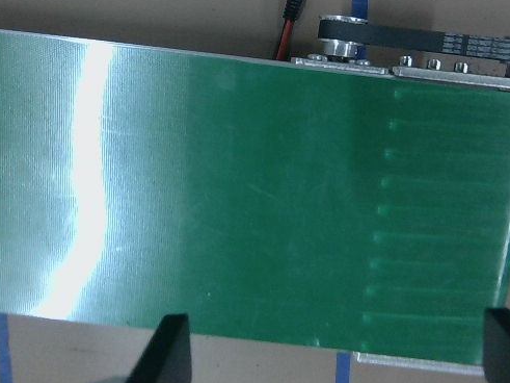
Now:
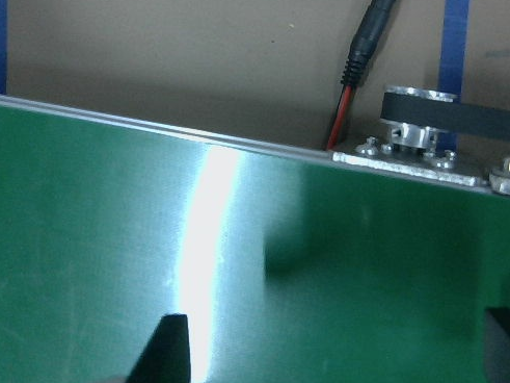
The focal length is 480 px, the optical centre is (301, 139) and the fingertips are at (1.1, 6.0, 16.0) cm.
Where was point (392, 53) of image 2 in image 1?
out of view
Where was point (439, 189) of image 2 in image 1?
[363, 78]
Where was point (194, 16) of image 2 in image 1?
out of view
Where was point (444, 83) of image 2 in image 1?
[354, 15]
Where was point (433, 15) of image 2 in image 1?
out of view
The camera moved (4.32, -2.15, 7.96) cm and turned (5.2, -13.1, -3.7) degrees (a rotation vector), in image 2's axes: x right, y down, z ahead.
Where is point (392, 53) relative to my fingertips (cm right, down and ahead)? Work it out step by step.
Same point in image 1: out of view, so can't triangulate
Depth by eye ~ 21.6 cm
Right of the camera = (x - centre x) * depth / focal length = (392 - 301) * 21.6 / 480 = 4.1 cm
Down from the camera = (y - centre y) * depth / focal length = (53 - 139) * 21.6 / 480 = -3.9 cm
From the fingertips = (right, down, depth) - fingertips = (4.1, -3.9, 21.6) - (1.1, 6.0, 16.0) = (3.0, -9.9, 5.6) cm
Between the fingers? no
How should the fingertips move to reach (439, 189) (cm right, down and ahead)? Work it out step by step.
Same point in image 1: (363, 78)
Lens distortion: small
Corrected for the turn = (363, 78) rotated by (-5.2, 13.1, 3.7) degrees = (482, 128)
Parallax in y = 128 - 189 = -61 px
Pixels from centre = 128 - 139 = -11 px
Depth = (focal length * move down - pixels from centre * move ahead) / parallax = (480 * (-2.15) - (-11) * 7.96) / (-61) = (-1032 - (-87.56)) / (-61) = -944.44 / (-61) = 15.5 cm
Right of the camera = (x - centre x) * depth / focal length = (439 - 301) * 15.5 / 480 = 4.5 cm
Down from the camera = (y - centre y) * depth / focal length = (189 - 139) * 15.5 / 480 = 1.6 cm
From the fingertips = (right, down, depth) - fingertips = (4.5, 1.6, 15.5) - (1.1, 6.0, 16.0) = (3.4, -4.4, -0.5) cm
Between the fingers? no
